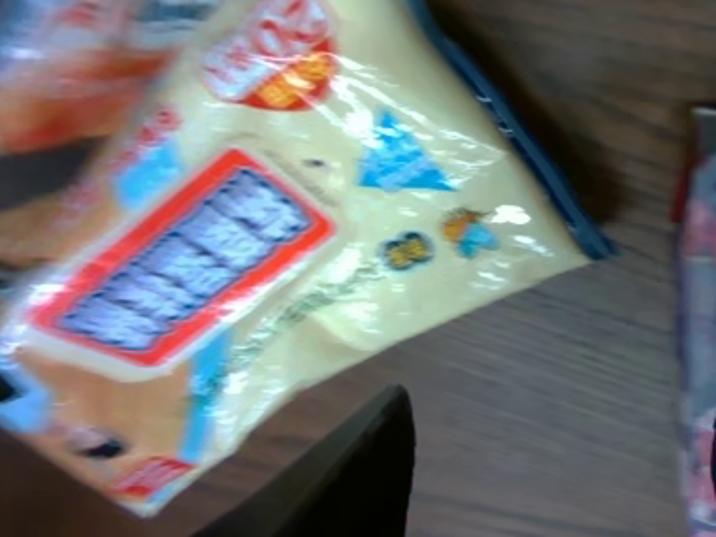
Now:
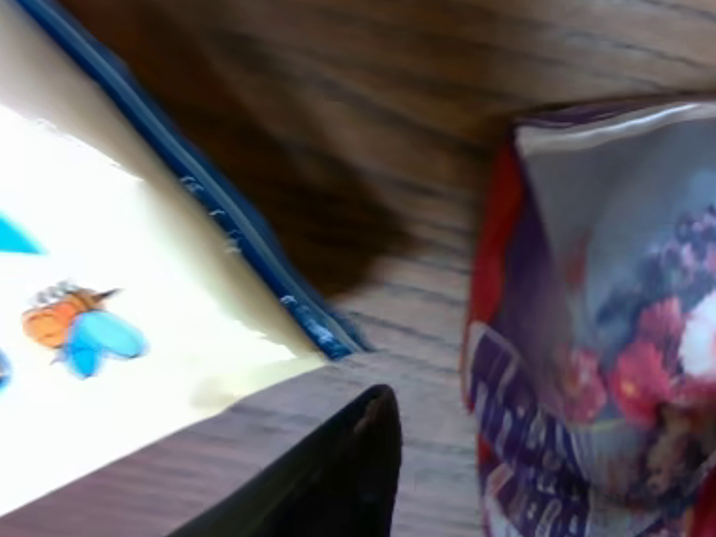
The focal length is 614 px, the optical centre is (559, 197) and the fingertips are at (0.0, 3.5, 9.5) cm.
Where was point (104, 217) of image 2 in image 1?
[485, 173]
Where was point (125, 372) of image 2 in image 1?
[487, 257]
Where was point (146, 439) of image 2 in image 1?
[494, 297]
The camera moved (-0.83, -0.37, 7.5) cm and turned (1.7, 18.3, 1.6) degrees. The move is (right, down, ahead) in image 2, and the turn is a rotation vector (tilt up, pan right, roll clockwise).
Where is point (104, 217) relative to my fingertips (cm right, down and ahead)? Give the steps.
Same point in image 1: (485, 173)
Lens distortion: small
With the camera's turn undone = (485, 173) rotated by (-1.7, -18.3, -1.6) degrees = (270, 195)
Parallax in x = 270 − 104 = 166 px
Pixels from centre = 270 − 559 = -289 px
Depth = (focal length × move right − pixels from centre × move ahead) ÷ parallax = (614 × (-0.83) − (-289) × 7.5) ÷ 166 = (-509.62 − (-2167.5)) ÷ 166 = 1657.88 ÷ 166 = 10.0 cm
Right of the camera = (x − centre x) × depth ÷ focal length = (104 − 559) × 10.0 ÷ 614 = -7.4 cm
Down from the camera = (y − centre y) × depth ÷ focal length = (217 − 197) × 10.0 ÷ 614 = 0.3 cm
From the fingertips = (right, down, depth) − fingertips = (-7.4, 0.3, 10.0) − (0.0, 3.5, 9.5) = (-7.4, -3.2, 0.5) cm
Would closing now pinch that exact spot? no
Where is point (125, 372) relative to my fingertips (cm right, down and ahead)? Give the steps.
Same point in image 1: (487, 257)
Lens distortion: small
With the camera's turn undone = (487, 257) rotated by (-1.7, -18.3, -1.6) degrees = (274, 287)
Parallax in x = 274 − 125 = 149 px
Pixels from centre = 274 − 559 = -285 px
Depth = (focal length × move right − pixels from centre × move ahead) ÷ parallax = (614 × (-0.83) − (-285) × 7.5) ÷ 149 = (-509.62 − (-2137.5)) ÷ 149 = 1627.88 ÷ 149 = 10.9 cm
Right of the camera = (x − centre x) × depth ÷ focal length = (125 − 559) × 10.9 ÷ 614 = -7.7 cm
Down from the camera = (y − centre y) × depth ÷ focal length = (372 − 197) × 10.9 ÷ 614 = 3.1 cm
From the fingertips = (right, down, depth) − fingertips = (-7.7, 3.1, 10.9) − (0.0, 3.5, 9.5) = (-7.7, -0.4, 1.4) cm
Would closing now pinch that exact spot? no
